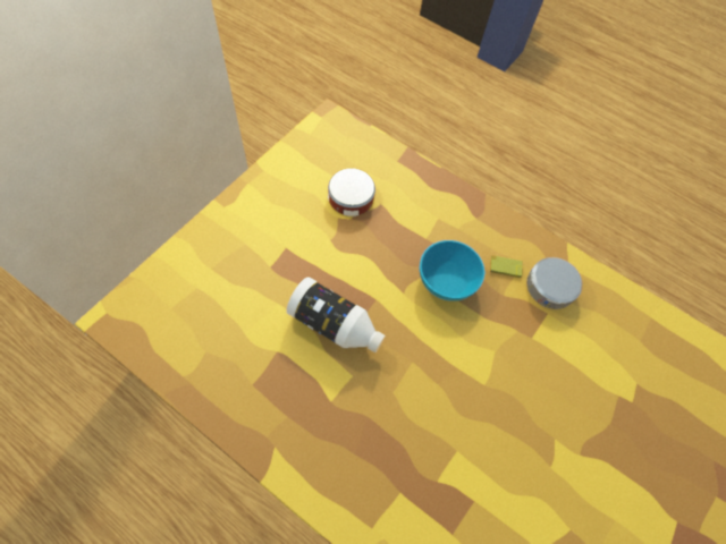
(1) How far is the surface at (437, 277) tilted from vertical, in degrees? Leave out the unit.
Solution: 90
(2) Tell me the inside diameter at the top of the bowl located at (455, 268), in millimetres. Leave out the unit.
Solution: 102
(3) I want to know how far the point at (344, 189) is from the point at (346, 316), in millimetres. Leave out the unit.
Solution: 257
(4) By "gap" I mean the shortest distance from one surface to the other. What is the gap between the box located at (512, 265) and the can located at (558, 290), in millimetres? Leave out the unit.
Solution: 9
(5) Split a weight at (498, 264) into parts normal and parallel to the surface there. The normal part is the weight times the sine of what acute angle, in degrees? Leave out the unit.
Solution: 89
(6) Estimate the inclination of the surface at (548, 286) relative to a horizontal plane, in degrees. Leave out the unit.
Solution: 1
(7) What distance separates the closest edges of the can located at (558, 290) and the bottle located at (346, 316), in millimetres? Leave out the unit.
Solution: 268
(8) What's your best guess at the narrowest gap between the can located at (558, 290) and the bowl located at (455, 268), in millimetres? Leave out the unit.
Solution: 84
